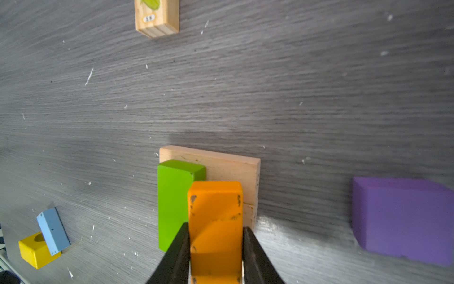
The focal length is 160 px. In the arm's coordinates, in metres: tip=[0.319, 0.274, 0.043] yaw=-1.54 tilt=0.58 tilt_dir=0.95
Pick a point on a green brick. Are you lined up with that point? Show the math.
Green brick: at (177, 173)
Where the gripper would land: (215, 234)
Gap right in the image ≈ -0.026 m
Gap up in the image ≈ 0.032 m
Image right, in the arm's axes = (cos(yaw), sin(yaw)) = (cos(-1.54), sin(-1.54)) = (0.031, -1.000)
Image up, in the arm's axes = (-sin(yaw), cos(yaw)) = (1.000, 0.031)
Move = gap right · image right + gap up · image up = -0.026 · (0.031, -1.000) + 0.032 · (1.000, 0.031) = (0.031, 0.027) m
Goal = tip + move = (0.319, 0.274) + (0.031, 0.027) = (0.350, 0.301) m
Length of the move = √(0.031² + 0.027²) = 0.041 m
Lined up (within 0.02 m)? 0.041 ≥ 0.02, so no
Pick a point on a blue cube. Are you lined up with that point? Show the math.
Blue cube: at (55, 238)
Where the gripper would land: (215, 234)
Gap right in the image ≈ -0.268 m
Gap up in the image ≈ -0.096 m
Image right, in the arm's axes = (cos(yaw), sin(yaw)) = (cos(-1.54), sin(-1.54)) = (0.031, -1.000)
Image up, in the arm's axes = (-sin(yaw), cos(yaw)) = (1.000, 0.031)
Move = gap right · image right + gap up · image up = -0.268 · (0.031, -1.000) + (-0.096) · (1.000, 0.031) = (-0.104, 0.265) m
Goal = tip + move = (0.319, 0.274) + (-0.104, 0.265) = (0.215, 0.539) m
Length of the move = √((-0.104)² + 0.265²) = 0.285 m
Lined up (within 0.02 m)? 0.285 ≥ 0.02, so no
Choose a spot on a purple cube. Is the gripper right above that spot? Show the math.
Purple cube: at (402, 210)
Where the gripper would land: (215, 234)
Gap right in the image ≈ 0.084 m
Gap up in the image ≈ 0.025 m
Image right, in the arm's axes = (cos(yaw), sin(yaw)) = (cos(-1.54), sin(-1.54)) = (0.031, -1.000)
Image up, in the arm's axes = (-sin(yaw), cos(yaw)) = (1.000, 0.031)
Move = gap right · image right + gap up · image up = 0.084 · (0.031, -1.000) + 0.025 · (1.000, 0.031) = (0.028, -0.083) m
Goal = tip + move = (0.319, 0.274) + (0.028, -0.083) = (0.347, 0.191) m
Length of the move = √(0.028² + (-0.083)²) = 0.088 m
Lined up (within 0.02 m)? 0.088 ≥ 0.02, so no
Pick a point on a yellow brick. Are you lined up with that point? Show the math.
Yellow brick: at (33, 249)
Where the gripper would land: (215, 234)
Gap right in the image ≈ -0.298 m
Gap up in the image ≈ -0.111 m
Image right, in the arm's axes = (cos(yaw), sin(yaw)) = (cos(-1.54), sin(-1.54)) = (0.031, -1.000)
Image up, in the arm's axes = (-sin(yaw), cos(yaw)) = (1.000, 0.031)
Move = gap right · image right + gap up · image up = -0.298 · (0.031, -1.000) + (-0.111) · (1.000, 0.031) = (-0.120, 0.295) m
Goal = tip + move = (0.319, 0.274) + (-0.120, 0.295) = (0.199, 0.569) m
Length of the move = √((-0.120)² + 0.295²) = 0.318 m
Lined up (within 0.02 m)? 0.318 ≥ 0.02, so no
